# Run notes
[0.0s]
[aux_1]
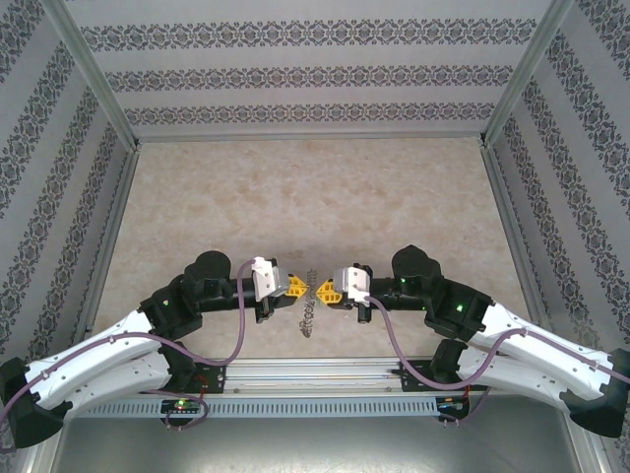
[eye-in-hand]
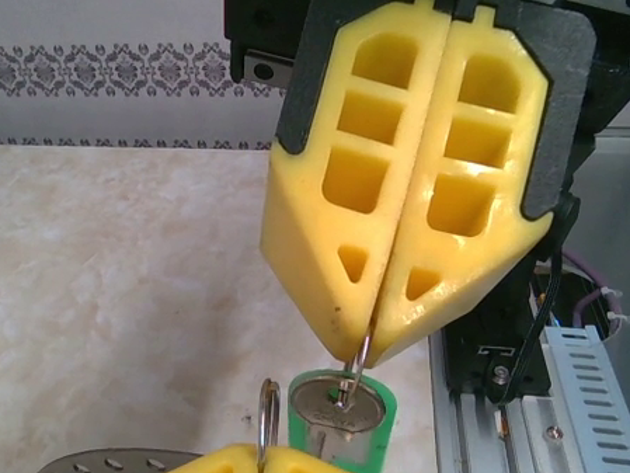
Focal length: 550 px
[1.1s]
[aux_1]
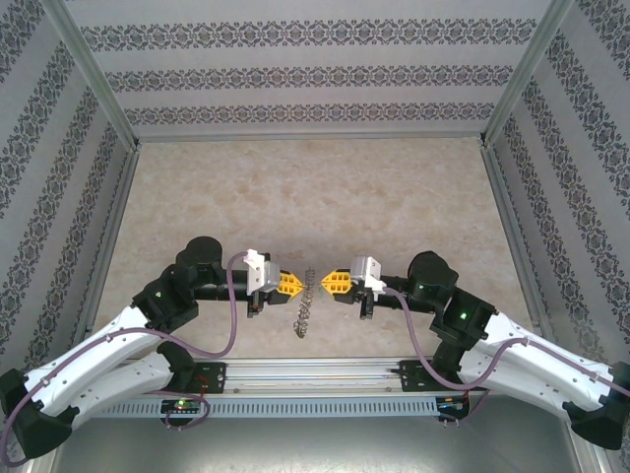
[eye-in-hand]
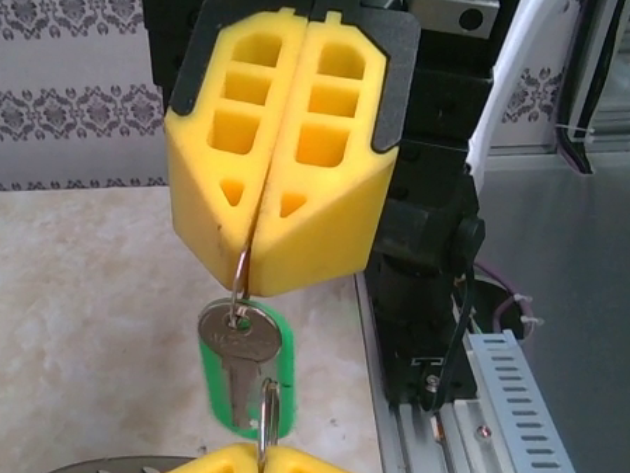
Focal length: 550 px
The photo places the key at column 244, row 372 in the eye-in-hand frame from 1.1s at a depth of 119 mm.
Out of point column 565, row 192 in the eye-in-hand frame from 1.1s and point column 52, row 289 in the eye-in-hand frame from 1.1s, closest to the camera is point column 52, row 289 in the eye-in-hand frame from 1.1s.
